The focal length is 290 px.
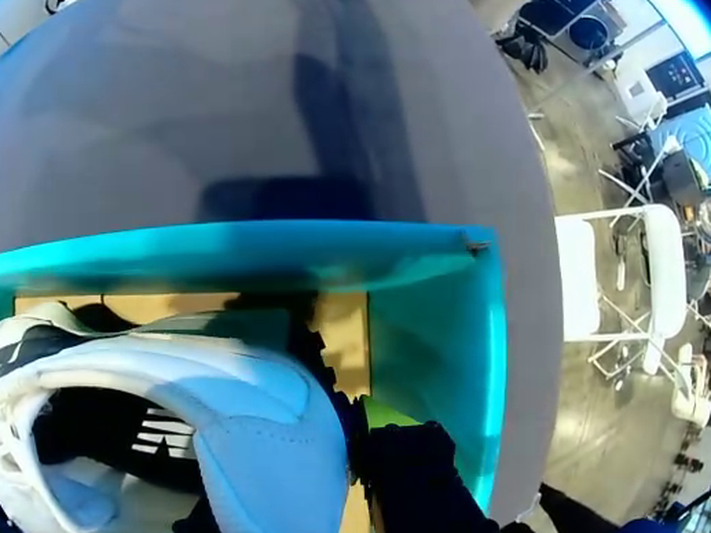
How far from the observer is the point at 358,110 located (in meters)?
0.239

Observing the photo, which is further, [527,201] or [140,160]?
[527,201]

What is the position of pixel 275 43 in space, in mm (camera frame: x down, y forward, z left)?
(-239, 232, 78)

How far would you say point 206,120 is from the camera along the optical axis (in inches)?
8.17

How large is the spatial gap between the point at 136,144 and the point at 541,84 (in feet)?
7.950

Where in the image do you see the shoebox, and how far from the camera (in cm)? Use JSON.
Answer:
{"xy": [431, 305], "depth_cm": 11.8}

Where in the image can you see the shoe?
[149, 403]

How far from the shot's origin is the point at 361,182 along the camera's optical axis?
0.230 m

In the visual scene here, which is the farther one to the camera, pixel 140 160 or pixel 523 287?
pixel 523 287

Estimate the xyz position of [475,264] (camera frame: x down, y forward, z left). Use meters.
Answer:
(-0.001, 0.087, -0.038)

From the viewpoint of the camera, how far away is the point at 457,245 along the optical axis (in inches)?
3.17

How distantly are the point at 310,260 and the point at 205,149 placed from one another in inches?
7.53

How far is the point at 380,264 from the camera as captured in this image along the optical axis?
0.091 m

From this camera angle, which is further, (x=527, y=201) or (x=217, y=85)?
(x=527, y=201)

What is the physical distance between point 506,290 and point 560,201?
155.9cm

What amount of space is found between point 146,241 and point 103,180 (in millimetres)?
217

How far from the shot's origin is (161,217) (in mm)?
191

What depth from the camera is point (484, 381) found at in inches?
3.16

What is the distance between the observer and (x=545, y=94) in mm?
1501
